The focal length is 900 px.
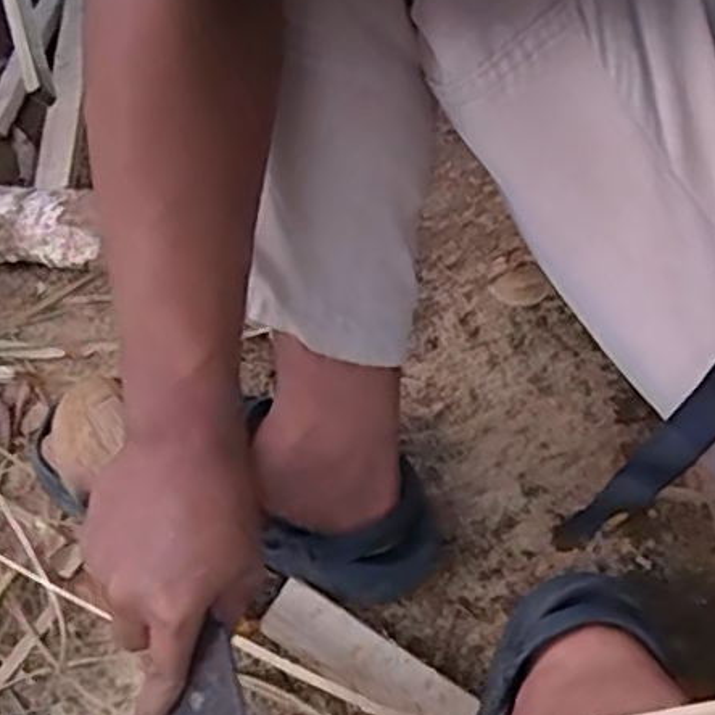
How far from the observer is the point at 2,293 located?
70.2cm

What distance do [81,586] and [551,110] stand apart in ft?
1.312

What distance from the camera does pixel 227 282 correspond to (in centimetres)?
40.4

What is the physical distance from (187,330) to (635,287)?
20.4cm

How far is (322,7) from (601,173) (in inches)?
5.68

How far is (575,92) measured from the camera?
1.309 feet

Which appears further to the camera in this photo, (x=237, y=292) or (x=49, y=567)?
(x=49, y=567)

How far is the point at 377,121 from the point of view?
45.8 centimetres

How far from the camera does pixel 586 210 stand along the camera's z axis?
0.423 metres

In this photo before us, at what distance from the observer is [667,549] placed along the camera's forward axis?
627mm

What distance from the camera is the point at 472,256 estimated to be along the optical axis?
0.741m

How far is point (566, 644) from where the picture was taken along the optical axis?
49.0cm

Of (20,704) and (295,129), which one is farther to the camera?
(20,704)

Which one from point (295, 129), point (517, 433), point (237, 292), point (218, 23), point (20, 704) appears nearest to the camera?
point (218, 23)

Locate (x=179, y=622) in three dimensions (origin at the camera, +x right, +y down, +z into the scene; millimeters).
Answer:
(-81, 120, 393)

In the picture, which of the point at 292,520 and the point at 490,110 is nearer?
the point at 490,110

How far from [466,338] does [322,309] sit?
8.88 inches

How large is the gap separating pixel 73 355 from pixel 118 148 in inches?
13.24

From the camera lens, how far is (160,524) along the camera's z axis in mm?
396

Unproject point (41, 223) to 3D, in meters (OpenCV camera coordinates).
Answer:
(-0.240, -0.100, 0.676)

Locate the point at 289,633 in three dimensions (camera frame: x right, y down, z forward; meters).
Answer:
(-0.044, 0.178, 0.561)

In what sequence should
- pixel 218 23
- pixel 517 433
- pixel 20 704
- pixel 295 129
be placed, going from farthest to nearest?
pixel 517 433 > pixel 20 704 > pixel 295 129 > pixel 218 23

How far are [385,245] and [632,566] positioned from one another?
29.5cm
